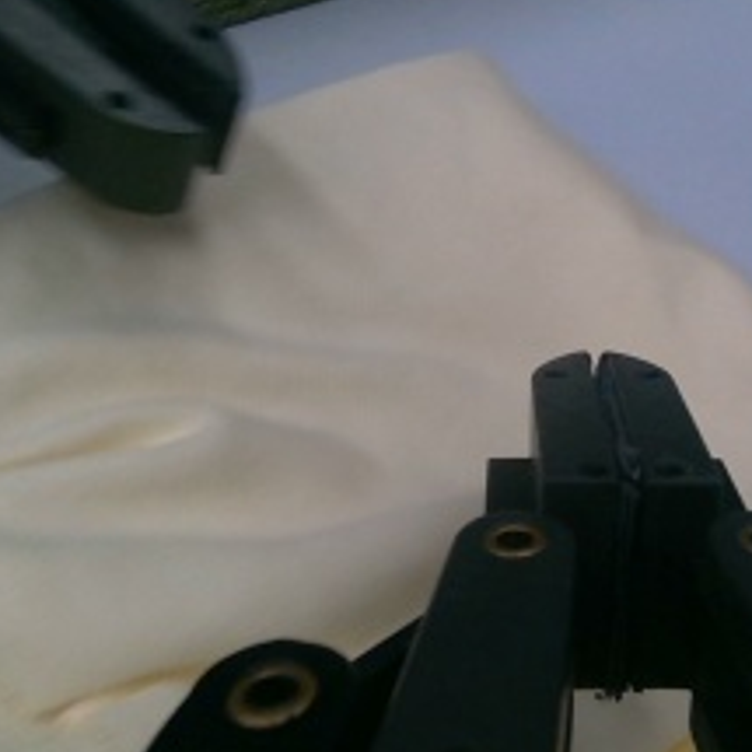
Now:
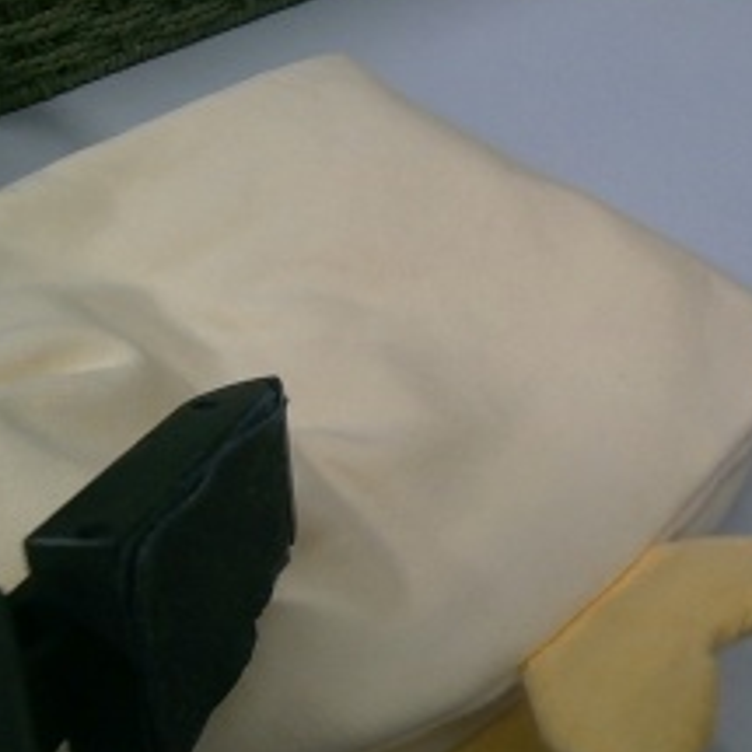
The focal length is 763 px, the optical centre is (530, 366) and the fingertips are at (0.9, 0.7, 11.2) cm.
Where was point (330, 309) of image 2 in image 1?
[447, 377]
